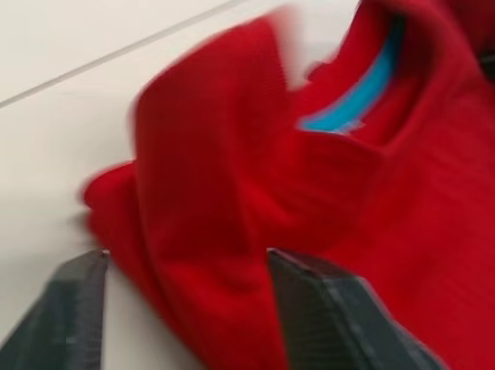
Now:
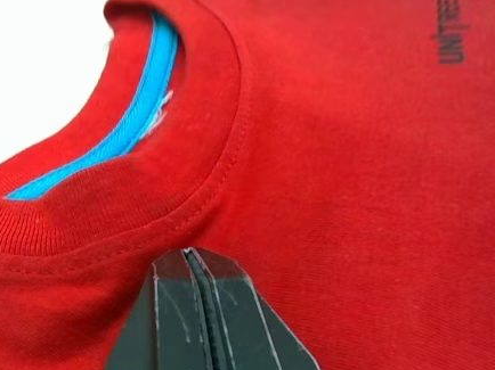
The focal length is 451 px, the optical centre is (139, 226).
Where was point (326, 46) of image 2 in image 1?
out of view
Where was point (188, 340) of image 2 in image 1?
moved
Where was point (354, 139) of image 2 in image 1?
out of view
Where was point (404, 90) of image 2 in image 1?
out of view
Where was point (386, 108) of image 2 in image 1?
out of view
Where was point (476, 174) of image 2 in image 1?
out of view
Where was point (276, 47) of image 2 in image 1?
out of view
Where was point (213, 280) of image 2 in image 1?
on the gripper
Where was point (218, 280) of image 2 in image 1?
on the gripper
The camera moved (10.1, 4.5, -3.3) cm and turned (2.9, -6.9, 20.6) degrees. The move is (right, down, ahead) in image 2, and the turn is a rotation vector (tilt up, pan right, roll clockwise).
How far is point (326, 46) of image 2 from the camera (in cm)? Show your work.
In image 1: out of view, so can't triangulate
Depth: about 14.3 cm
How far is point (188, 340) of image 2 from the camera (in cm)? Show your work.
In image 1: it moved, so can't triangulate
Depth: about 6.3 cm
